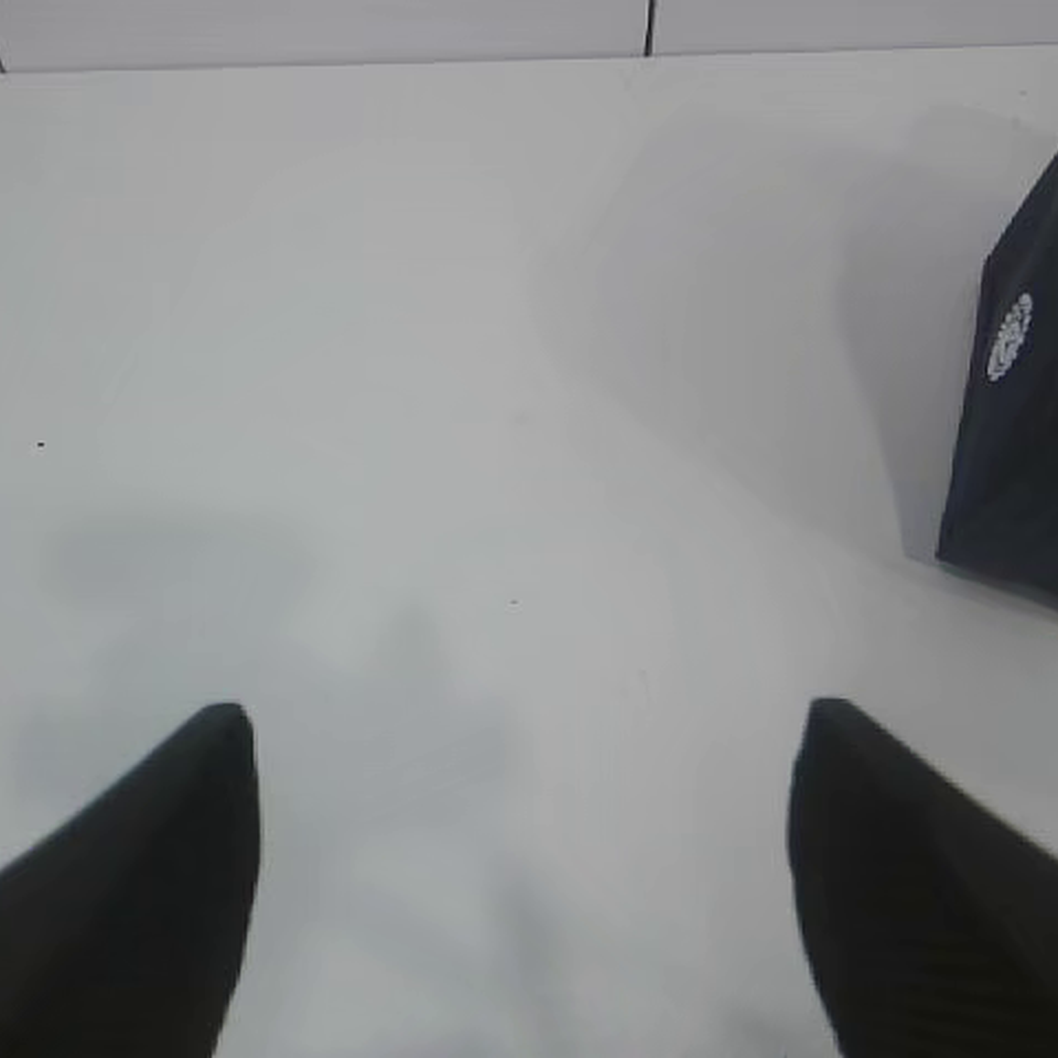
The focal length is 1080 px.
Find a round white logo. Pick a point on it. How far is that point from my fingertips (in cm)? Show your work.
Where the fingertips would meet: pixel (524, 778), depth ≈ 12.0 cm
Round white logo: pixel (1012, 336), depth ≈ 42.1 cm
Forward = object depth − fingertip depth = 42.1 − 12.0 = 30.1 cm
Right of the fingertips ≈ 19.4 cm
Down from the fingertips ≈ -9.2 cm
Total distance = √(forward² + right² + down²) = √(30.1² + 19.4² + (-9.2)²) = 37.0 cm
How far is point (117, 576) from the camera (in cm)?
42.9
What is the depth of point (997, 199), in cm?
57.7
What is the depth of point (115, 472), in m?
0.462
